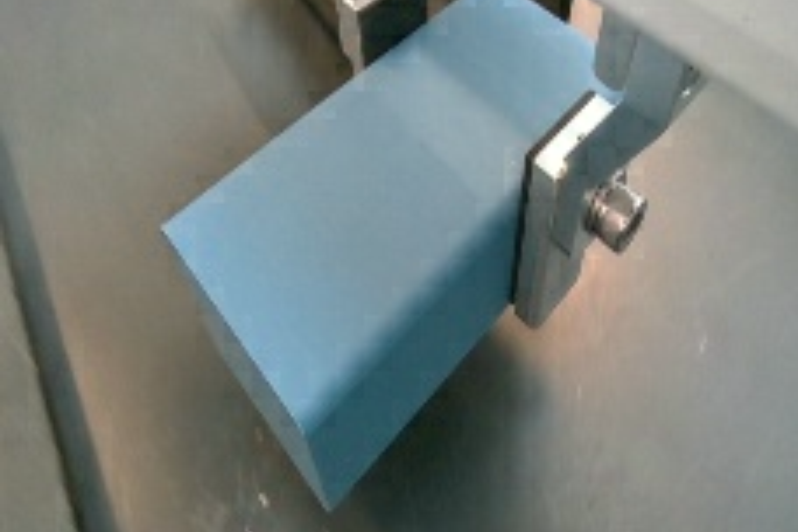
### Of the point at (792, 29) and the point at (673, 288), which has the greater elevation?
the point at (792, 29)

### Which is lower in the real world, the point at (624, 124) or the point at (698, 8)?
the point at (624, 124)

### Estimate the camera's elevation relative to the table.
about 0.145 m

